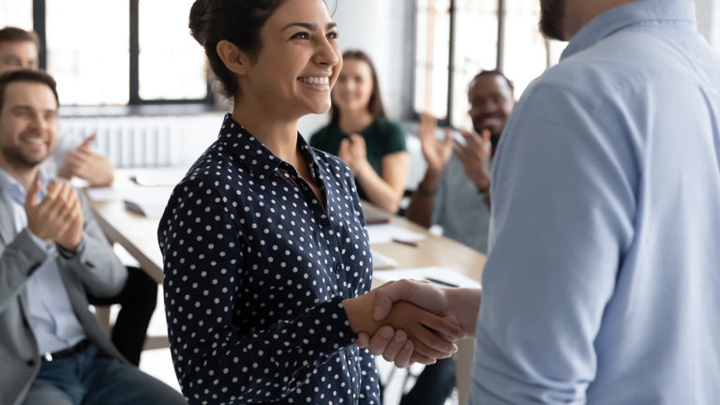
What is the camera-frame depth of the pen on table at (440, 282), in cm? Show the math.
Opposite edges: (424, 277), (460, 287)
Real size parallel to the image plane: about 10.5 cm
Size in pixels = sqrt((460 - 424)^2 + (287 - 277)^2) = 37 px
Focal length: about 840 px
Depth = focal length * real size / size in pixels = 840 * 10.5 / 37 = 238.4 cm
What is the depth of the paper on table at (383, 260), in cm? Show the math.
Opposite edges: (370, 252), (397, 265)
Real size parallel to the image plane: about 8.9 cm
Size in pixels = sqrt((397 - 370)^2 + (265 - 252)^2) = 30 px
Depth = focal length * real size / size in pixels = 840 * 8.9 / 30 = 249.2 cm
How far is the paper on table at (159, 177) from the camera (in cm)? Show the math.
Opposite edges: (131, 176), (184, 176)
Real size parallel to the image plane: about 25.7 cm
Size in pixels = 184 - 131 = 53 px
Depth = focal length * real size / size in pixels = 840 * 25.7 / 53 = 407.3 cm
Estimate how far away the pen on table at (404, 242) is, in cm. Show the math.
Opposite edges: (392, 240), (418, 244)
Real size parallel to the image plane: about 8.9 cm
Size in pixels = sqrt((418 - 392)^2 + (244 - 240)^2) = 26 px
Depth = focal length * real size / size in pixels = 840 * 8.9 / 26 = 287.5 cm
